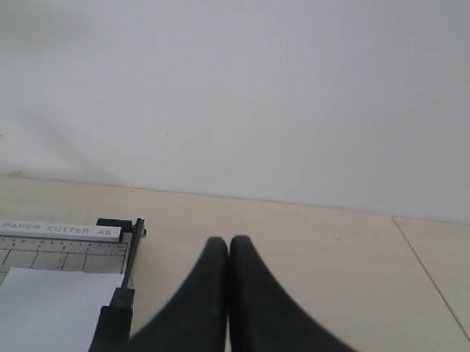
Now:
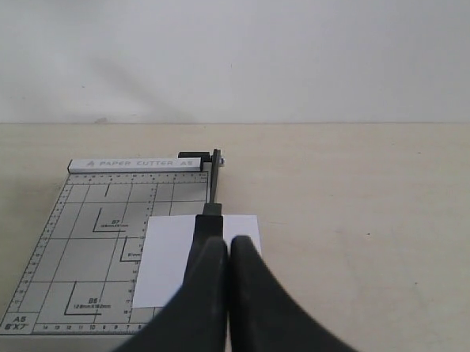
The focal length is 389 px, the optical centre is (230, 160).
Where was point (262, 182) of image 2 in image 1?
[184, 258]
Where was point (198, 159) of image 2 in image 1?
[118, 228]
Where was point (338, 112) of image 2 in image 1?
[267, 191]
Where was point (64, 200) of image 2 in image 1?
out of view
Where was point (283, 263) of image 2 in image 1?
out of view
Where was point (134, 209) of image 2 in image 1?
[35, 282]
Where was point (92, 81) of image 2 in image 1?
[12, 131]
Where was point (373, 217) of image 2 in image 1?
hidden
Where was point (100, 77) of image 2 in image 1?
[23, 129]
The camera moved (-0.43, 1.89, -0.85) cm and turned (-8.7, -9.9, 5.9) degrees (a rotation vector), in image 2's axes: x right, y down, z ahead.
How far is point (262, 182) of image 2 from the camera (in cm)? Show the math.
In image 1: (184, 258)
Lens distortion: small
With the camera's turn undone = (184, 258) rotated by (8.7, 9.9, -5.9) degrees = (259, 197)
Disparity in y = 197 − 182 = 15 px
Pixels from centre = 197 − 160 = 37 px
Depth = (focal length × move down − pixels from centre × move ahead) ÷ disparity = (389 × 1.89 − 37 × (-0.85)) ÷ 15 = (735.21 − (-31.45)) ÷ 15 = 766.66 ÷ 15 = 51.1 cm
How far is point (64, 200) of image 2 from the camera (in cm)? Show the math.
In image 1: out of view, so can't triangulate
Estimated depth ≈ 45.2 cm
